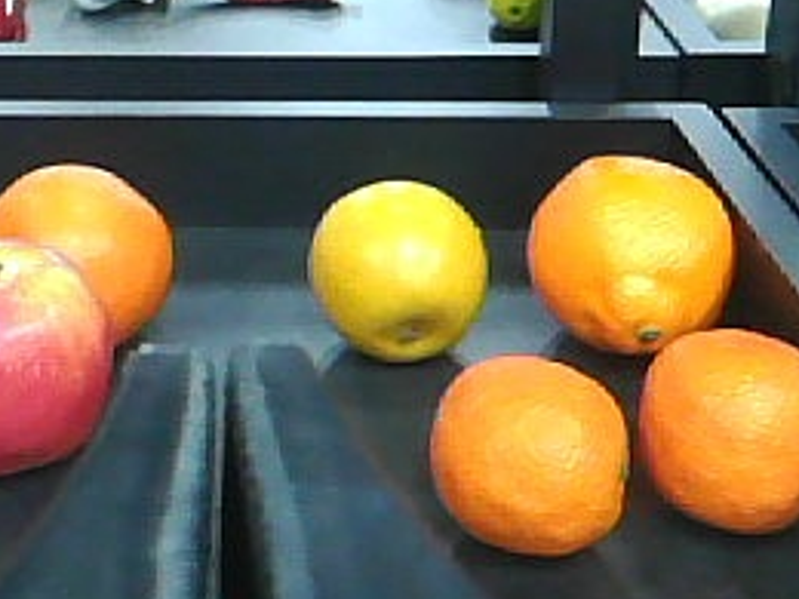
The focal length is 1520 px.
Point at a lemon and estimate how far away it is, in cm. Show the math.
Position in the image: (394, 250)
Endpoints: (397, 179), (397, 360)
Apparent size = 360 - 179 = 181 px
Physical size ≈ 8.5 cm
Depth = focal length × physical size / apparent size = 1520 × 8.5 / 181 = 71.4 cm
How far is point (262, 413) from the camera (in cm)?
10.3
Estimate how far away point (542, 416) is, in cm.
56.3
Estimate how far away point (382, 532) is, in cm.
8.8
